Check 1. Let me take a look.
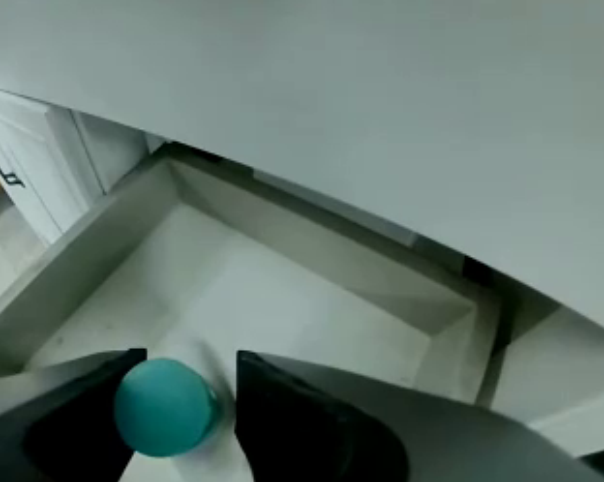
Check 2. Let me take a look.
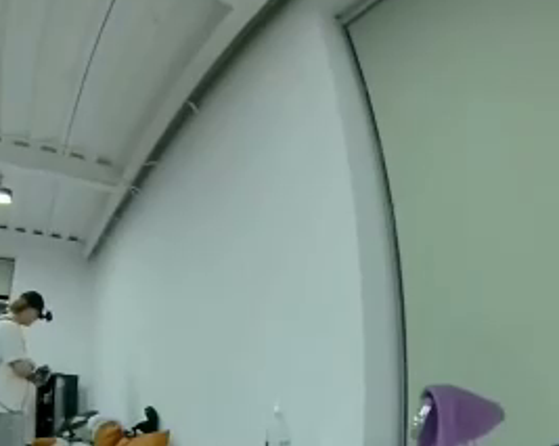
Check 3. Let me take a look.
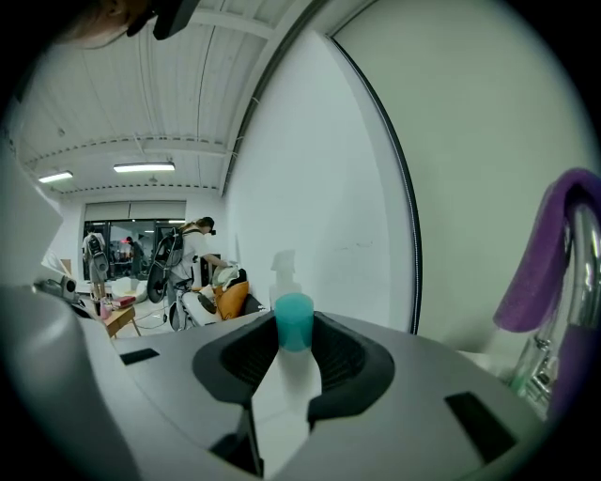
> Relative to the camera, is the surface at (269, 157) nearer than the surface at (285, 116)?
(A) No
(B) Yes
(A) No
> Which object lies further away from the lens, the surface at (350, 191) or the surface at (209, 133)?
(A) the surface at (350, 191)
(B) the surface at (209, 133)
(B) the surface at (209, 133)
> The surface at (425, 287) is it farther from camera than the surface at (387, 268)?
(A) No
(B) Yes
(B) Yes
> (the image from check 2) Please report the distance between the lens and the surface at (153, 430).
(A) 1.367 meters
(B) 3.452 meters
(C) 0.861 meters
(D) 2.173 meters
(A) 1.367 meters
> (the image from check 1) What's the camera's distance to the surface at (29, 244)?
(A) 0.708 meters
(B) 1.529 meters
(A) 0.708 meters
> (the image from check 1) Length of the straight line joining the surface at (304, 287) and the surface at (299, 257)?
0.020 meters
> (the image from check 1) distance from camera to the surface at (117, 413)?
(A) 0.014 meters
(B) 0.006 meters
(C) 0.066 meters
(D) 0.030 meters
(C) 0.066 meters
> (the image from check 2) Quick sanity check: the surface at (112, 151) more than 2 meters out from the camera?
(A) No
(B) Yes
(B) Yes
